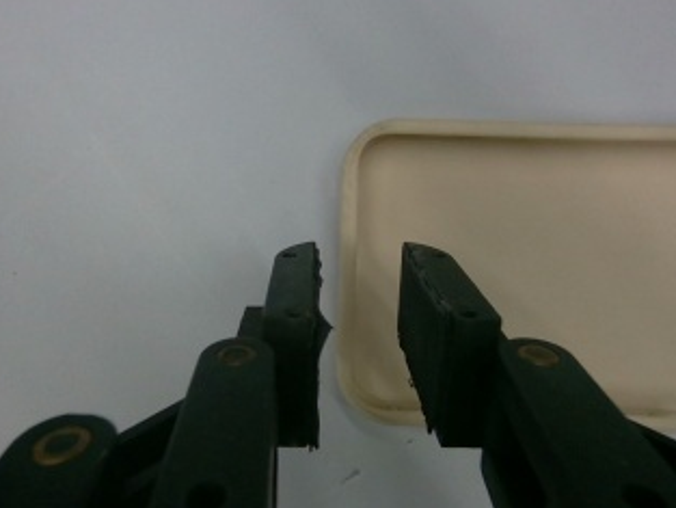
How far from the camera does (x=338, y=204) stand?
0.438 ft

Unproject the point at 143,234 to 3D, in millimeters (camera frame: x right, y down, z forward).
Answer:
(-56, -6, 133)

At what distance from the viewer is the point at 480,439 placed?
0.074 meters

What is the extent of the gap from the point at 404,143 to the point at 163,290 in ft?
0.265

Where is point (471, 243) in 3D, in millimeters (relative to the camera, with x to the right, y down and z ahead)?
(37, -3, 134)

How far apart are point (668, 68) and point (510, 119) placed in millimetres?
46

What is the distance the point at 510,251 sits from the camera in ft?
0.439

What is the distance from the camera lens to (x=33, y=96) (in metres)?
0.132

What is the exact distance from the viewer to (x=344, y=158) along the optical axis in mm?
133

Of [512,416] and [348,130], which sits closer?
[512,416]

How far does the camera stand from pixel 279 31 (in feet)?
0.436

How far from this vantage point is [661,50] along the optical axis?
13.4 cm

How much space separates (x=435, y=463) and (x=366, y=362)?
3.5 centimetres

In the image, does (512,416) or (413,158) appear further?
(413,158)

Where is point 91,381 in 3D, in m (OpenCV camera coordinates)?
(-0.071, 0.037, 0.133)

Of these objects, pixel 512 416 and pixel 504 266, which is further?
pixel 504 266

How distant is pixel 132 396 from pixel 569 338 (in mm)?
125

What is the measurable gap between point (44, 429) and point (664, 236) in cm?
15.2

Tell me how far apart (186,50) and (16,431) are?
0.121 metres

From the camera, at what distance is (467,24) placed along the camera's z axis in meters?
0.134

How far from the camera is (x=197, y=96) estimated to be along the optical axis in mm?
133
